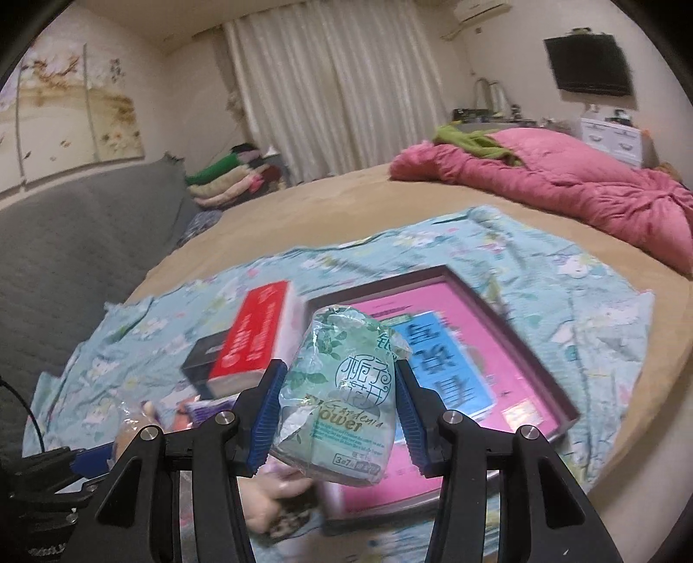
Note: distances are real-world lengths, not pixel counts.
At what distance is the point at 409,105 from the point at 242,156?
188.3 cm

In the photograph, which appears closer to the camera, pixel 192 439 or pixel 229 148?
pixel 192 439

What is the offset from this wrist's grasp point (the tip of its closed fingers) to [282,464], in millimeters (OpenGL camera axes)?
(-45, -87, -37)

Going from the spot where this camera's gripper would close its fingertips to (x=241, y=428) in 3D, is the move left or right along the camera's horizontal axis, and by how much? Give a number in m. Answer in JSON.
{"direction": "left", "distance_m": 0.032}

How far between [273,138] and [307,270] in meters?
2.429

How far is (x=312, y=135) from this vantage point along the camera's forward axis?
2.389m

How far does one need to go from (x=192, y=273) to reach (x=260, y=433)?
798 millimetres

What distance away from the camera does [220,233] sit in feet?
3.624

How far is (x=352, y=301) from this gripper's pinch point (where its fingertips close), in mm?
268

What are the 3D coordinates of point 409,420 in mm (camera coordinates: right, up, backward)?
(24, -44, -85)

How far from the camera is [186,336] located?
0.455 m

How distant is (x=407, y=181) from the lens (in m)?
1.082

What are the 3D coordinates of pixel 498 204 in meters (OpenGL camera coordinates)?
(0.453, 0.266, -0.644)

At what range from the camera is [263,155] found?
2.344 meters

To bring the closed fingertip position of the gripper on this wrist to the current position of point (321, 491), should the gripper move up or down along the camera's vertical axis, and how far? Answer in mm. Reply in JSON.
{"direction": "down", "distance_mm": 107}

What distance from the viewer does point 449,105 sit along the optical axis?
2.382 m

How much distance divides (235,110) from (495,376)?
2998 mm

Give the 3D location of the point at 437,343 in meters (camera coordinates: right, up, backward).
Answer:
(0.113, -0.055, -0.298)

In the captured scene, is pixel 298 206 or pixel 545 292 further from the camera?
pixel 298 206

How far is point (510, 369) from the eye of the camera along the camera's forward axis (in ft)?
0.776

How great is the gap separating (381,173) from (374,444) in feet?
5.081

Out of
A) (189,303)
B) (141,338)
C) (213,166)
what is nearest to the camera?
(141,338)

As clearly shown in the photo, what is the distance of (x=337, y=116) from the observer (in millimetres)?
2323

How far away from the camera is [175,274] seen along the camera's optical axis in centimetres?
78.1

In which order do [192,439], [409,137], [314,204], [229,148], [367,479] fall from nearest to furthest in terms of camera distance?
[192,439] < [367,479] < [314,204] < [229,148] < [409,137]

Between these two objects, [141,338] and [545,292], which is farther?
[141,338]

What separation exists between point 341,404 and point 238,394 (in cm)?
16.1
